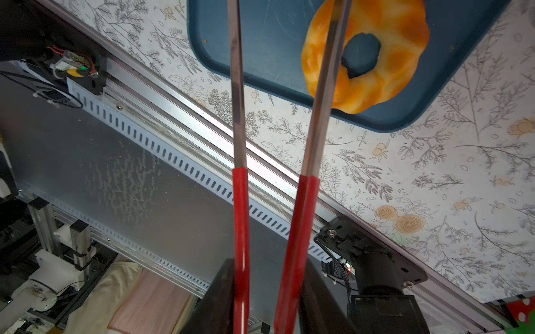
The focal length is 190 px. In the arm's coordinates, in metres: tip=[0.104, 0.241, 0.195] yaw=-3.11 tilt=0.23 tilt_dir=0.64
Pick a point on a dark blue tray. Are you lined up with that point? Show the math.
Dark blue tray: at (275, 21)
Going straight down, the gripper lands at: (292, 121)
Offset right in the picture ≈ -0.027 m
Offset up in the picture ≈ 0.103 m
Picture right, in the arm's axes = (cos(yaw), sin(yaw)) = (cos(-3.11), sin(-3.11)) = (-1.000, -0.032)
Picture up, in the arm's axes = (-sin(yaw), cos(yaw)) = (0.032, -1.000)
Move = offset right · picture right + offset up · picture up = -0.027 · (-1.000, -0.032) + 0.103 · (0.032, -1.000) = (0.030, -0.102) m
Goal = tip + move = (0.104, 0.241) + (0.030, -0.102) = (0.134, 0.139) m
Length of the move = √(0.030² + (-0.102)²) = 0.106 m
Lined up (within 0.02 m)? 0.106 ≥ 0.02, so no
